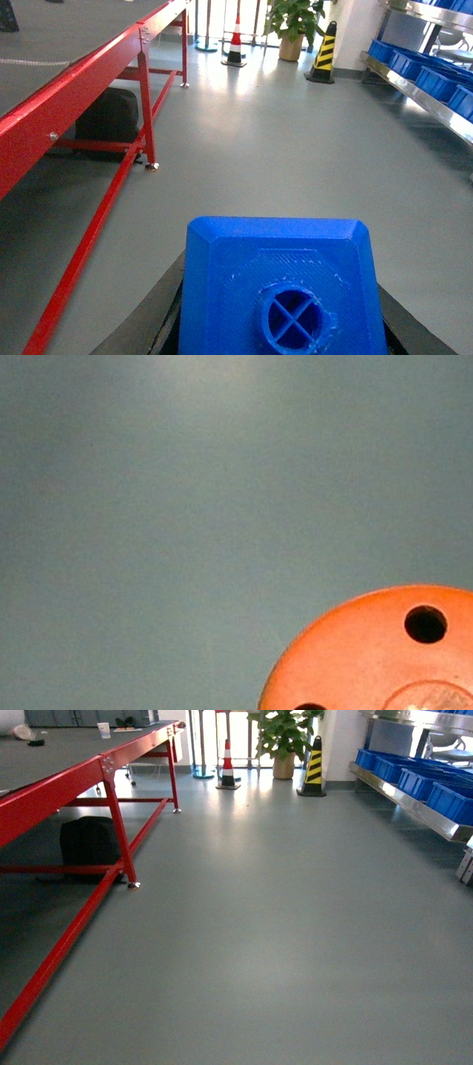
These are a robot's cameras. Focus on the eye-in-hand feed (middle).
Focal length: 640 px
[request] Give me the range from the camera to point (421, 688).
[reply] 7.1 cm
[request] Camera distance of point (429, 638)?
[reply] 7.8 cm
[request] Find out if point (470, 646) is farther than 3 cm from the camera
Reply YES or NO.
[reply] YES
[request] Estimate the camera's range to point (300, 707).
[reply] 7.4 cm
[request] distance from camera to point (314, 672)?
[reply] 7.6 cm
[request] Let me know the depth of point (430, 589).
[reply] 8.0 cm
